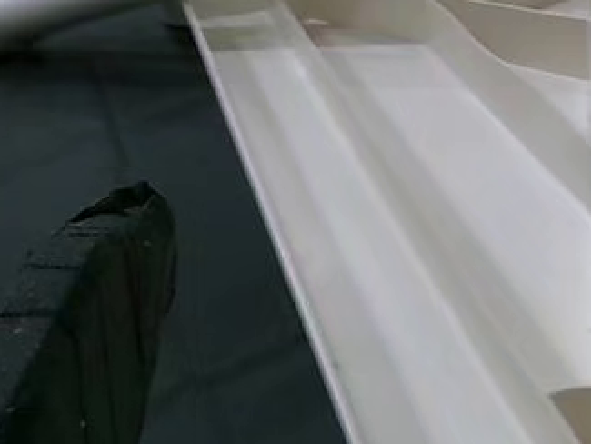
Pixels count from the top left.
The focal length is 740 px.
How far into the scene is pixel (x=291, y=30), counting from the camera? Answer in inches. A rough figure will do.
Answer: Approximately 16 inches
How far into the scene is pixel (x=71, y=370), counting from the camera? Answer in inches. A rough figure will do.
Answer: Approximately 3 inches
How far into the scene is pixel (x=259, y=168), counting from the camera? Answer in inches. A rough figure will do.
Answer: Approximately 12 inches
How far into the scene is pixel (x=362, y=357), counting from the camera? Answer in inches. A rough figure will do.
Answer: Approximately 9 inches
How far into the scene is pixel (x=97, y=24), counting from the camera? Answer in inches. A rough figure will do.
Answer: Approximately 21 inches
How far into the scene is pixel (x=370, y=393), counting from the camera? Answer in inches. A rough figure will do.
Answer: Approximately 9 inches
